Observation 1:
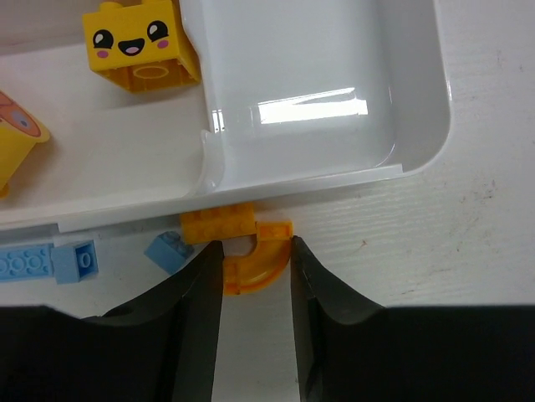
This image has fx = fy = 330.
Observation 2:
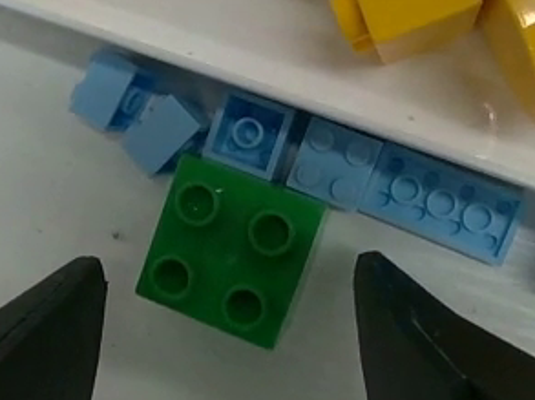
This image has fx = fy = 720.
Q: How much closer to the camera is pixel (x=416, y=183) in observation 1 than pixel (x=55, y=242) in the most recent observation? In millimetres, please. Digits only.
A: 26
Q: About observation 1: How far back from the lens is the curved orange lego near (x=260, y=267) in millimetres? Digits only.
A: 146
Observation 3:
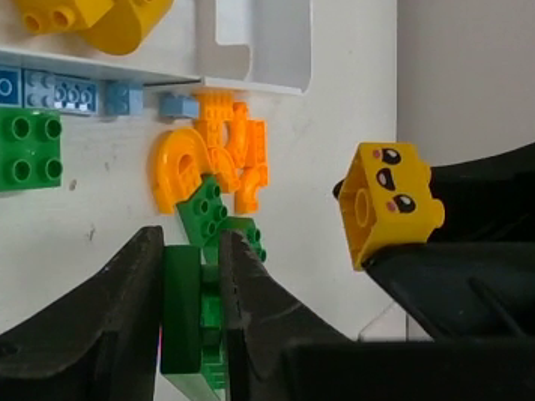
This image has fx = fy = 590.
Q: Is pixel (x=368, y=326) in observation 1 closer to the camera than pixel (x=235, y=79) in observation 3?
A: yes
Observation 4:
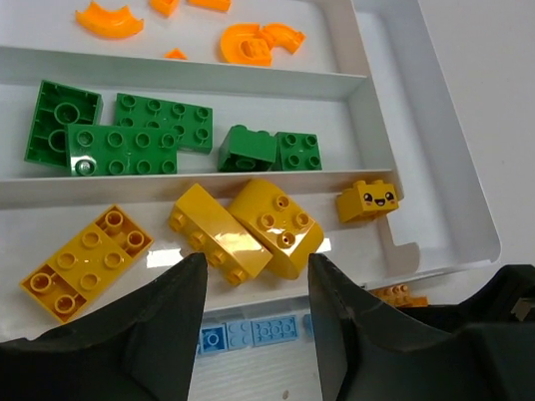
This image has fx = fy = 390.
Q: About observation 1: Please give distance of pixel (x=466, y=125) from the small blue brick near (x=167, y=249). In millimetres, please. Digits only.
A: 141
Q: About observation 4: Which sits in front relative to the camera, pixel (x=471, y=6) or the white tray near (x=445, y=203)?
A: white tray near (x=445, y=203)
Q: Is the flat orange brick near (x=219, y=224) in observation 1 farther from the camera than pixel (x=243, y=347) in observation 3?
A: yes
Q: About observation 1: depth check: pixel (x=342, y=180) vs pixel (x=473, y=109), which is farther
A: pixel (x=473, y=109)
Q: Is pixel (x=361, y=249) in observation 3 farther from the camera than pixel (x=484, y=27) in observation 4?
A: no
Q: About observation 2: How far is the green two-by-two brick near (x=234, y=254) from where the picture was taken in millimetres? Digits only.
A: 145
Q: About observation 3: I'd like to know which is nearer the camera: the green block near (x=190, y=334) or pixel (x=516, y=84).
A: green block near (x=190, y=334)
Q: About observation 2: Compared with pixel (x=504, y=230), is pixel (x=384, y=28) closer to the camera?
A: yes
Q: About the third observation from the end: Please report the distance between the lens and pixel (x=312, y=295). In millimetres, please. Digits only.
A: 163
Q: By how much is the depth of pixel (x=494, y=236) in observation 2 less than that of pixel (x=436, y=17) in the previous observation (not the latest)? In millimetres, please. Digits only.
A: 610
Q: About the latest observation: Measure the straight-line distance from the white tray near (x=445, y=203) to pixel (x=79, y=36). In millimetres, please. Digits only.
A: 313
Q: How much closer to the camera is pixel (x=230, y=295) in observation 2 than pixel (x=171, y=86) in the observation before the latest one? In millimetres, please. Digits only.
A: 147
